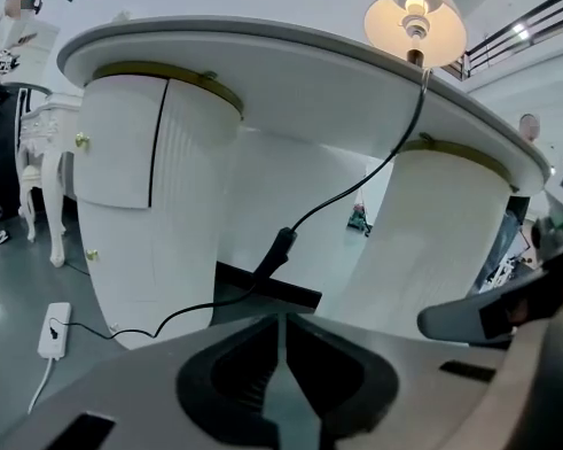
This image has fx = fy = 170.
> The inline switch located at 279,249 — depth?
About 5.8 inches from the camera.
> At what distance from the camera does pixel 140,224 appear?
It's about 10.4 inches away.
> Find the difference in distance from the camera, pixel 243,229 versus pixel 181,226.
17.2 inches.
